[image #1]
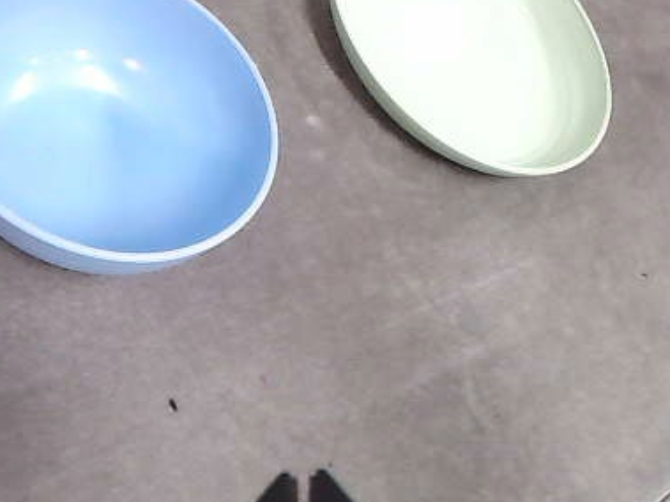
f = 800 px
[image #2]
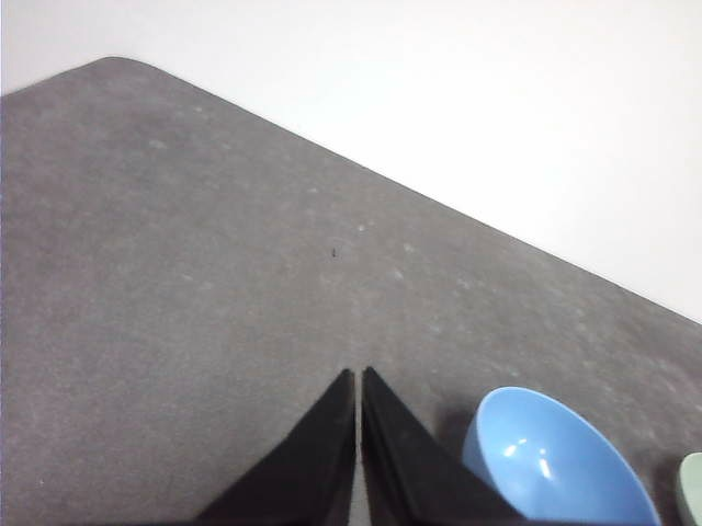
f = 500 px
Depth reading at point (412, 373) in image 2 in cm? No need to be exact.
41 centimeters.
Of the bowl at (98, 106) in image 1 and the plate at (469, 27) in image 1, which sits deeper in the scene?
The plate.
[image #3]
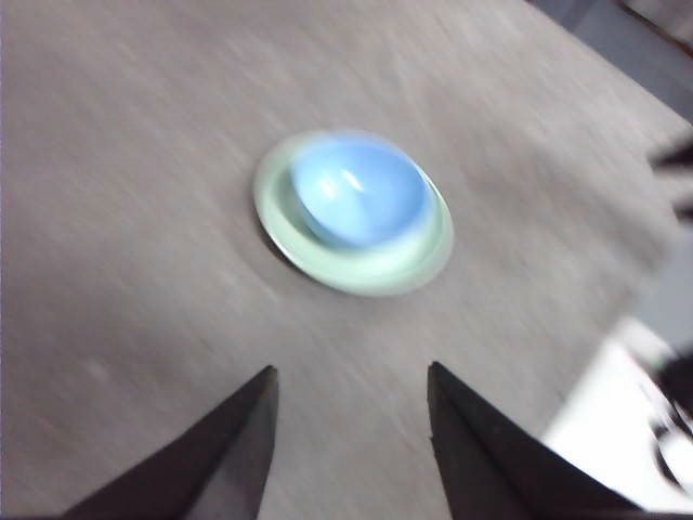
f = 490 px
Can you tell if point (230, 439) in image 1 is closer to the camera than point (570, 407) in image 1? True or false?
True.
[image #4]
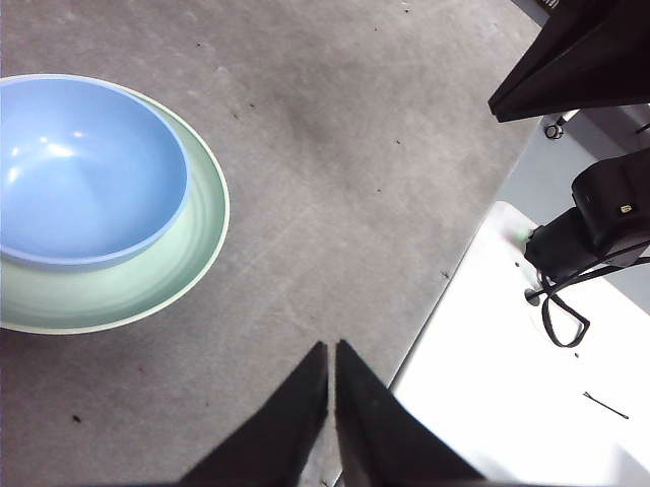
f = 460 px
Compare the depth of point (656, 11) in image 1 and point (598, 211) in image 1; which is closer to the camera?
Point (598, 211) in image 1.
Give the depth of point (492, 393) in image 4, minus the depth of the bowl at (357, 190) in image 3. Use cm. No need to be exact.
-13 centimeters.
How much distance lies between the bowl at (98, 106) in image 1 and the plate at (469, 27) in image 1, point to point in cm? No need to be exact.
26 centimeters.
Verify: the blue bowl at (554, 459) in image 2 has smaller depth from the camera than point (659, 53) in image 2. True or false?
True.
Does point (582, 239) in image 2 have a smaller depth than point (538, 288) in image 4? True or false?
False.
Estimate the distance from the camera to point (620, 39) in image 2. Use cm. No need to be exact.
64 centimeters.
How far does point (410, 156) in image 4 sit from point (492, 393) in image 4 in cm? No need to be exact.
26 centimeters.
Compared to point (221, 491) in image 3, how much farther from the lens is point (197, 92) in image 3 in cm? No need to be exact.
47 centimeters.
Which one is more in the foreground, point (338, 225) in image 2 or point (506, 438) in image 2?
Point (506, 438) in image 2.
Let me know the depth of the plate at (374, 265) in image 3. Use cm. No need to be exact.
49 centimeters.
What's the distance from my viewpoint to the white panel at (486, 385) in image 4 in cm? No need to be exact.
40 centimeters.
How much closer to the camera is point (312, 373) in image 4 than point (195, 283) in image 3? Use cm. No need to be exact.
33 centimeters.
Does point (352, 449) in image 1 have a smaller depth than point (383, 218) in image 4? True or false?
True.
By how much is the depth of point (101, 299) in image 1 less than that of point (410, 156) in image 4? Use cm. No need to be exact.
18 centimeters.
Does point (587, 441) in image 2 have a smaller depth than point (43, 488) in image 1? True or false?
False.
